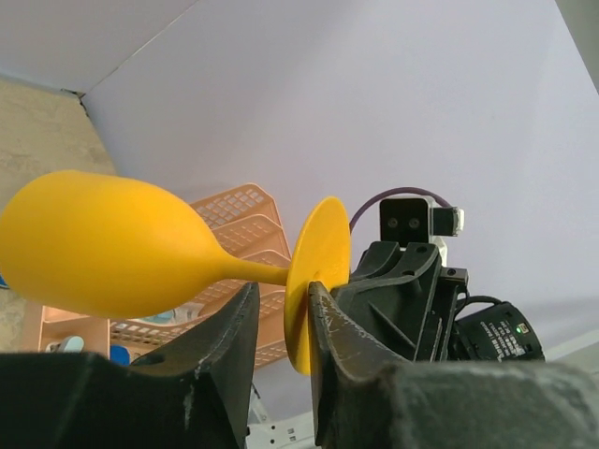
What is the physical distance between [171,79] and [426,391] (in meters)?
0.904

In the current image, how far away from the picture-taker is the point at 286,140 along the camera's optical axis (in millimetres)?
774

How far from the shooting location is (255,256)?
2.184 ft

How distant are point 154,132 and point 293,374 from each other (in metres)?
0.642

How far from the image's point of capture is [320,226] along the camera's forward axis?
15.2cm

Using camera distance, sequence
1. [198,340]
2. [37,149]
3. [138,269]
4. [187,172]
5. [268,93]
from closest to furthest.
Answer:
[198,340], [138,269], [37,149], [268,93], [187,172]

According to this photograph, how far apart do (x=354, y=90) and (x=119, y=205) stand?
2.174 ft

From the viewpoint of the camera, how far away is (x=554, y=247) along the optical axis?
0.706 meters

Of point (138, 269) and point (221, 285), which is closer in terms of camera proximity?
point (138, 269)

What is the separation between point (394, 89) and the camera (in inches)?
28.19

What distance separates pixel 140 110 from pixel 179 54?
156 millimetres

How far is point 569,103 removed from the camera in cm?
66.0

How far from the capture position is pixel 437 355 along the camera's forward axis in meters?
0.223

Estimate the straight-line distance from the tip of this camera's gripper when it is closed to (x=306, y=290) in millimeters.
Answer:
9

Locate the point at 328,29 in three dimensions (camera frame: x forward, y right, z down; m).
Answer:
(0.722, 0.049, -0.396)

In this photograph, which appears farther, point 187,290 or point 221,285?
point 221,285

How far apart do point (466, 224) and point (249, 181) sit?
46.3 cm

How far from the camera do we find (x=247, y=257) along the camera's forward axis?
0.666m

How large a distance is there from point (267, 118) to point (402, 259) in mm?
604

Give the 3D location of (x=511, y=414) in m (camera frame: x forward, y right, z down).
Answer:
(0.030, 0.017, 0.016)

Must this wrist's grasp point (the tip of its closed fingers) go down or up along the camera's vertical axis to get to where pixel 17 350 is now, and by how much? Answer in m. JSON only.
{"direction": "down", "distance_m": 0.133}

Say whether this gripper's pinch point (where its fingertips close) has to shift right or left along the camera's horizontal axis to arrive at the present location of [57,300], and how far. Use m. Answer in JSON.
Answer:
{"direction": "left", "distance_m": 0.097}

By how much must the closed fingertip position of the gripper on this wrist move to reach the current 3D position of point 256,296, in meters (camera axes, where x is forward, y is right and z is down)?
(-0.020, -0.008, 0.000)

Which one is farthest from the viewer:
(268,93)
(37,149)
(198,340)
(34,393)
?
(268,93)

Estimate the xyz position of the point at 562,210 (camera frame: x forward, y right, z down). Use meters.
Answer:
(0.692, 0.497, -0.034)

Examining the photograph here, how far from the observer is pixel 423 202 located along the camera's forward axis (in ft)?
0.955

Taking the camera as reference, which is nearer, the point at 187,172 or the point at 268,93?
the point at 268,93
